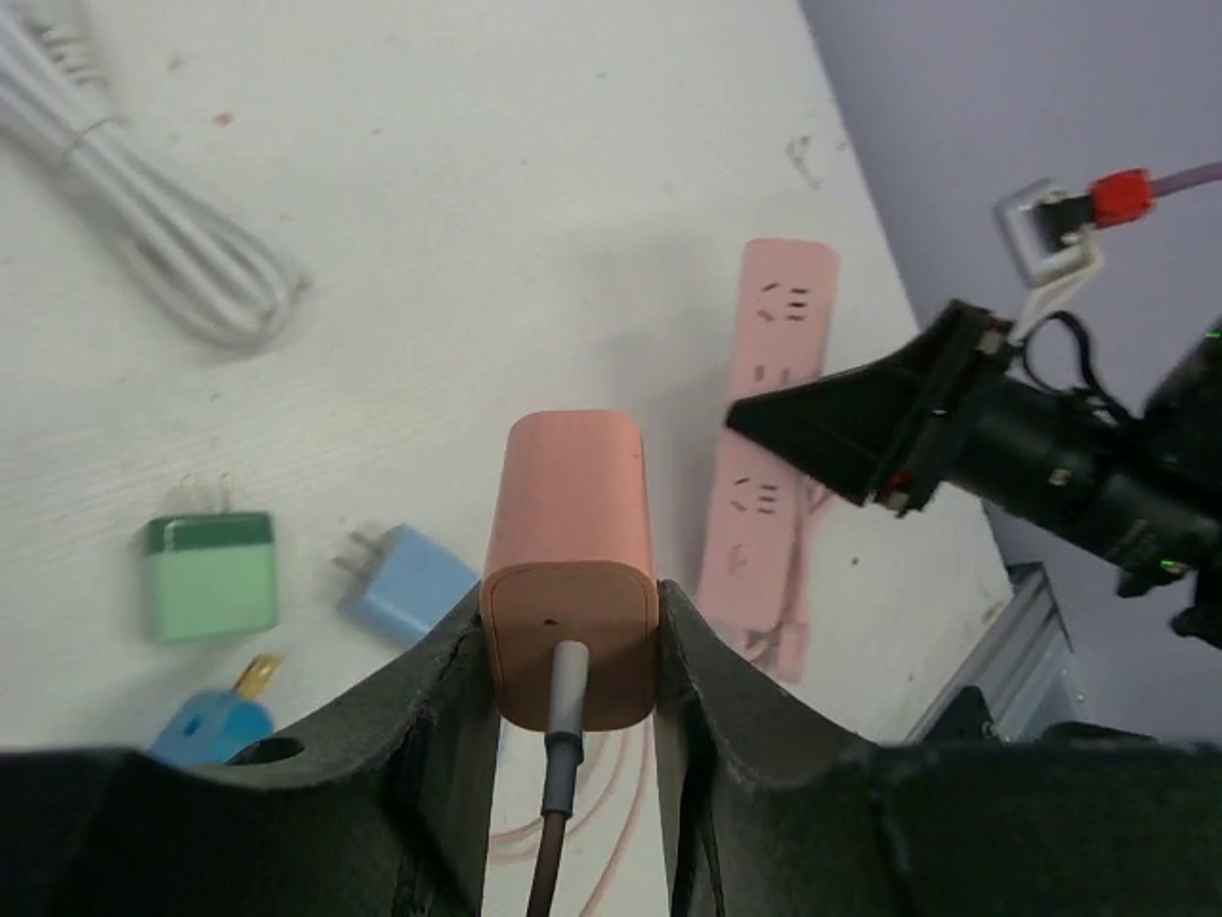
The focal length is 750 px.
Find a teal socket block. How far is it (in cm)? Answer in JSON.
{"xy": [210, 564], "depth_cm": 26.4}
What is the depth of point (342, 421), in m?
0.330
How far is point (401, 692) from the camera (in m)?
0.089
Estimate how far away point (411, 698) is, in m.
0.087
